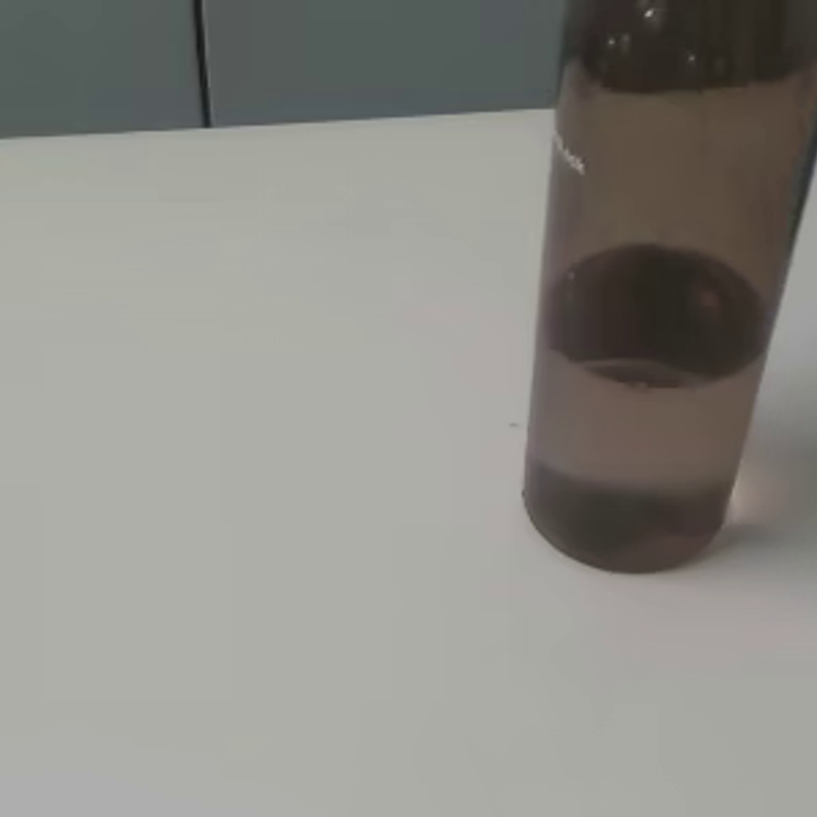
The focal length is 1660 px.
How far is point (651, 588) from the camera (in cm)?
42.6
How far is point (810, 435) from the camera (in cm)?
46.3
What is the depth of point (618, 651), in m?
0.412
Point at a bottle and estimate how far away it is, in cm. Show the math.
Pixel: (695, 102)
Edge pixels: (543, 267), (780, 290)
Apparent size = √((780 − 543)² + (290 − 267)²) = 238 px
Real size ≈ 5.2 cm
Depth = focal length × real size / apparent size = 1660 × 5.2 / 238 = 36.3 cm
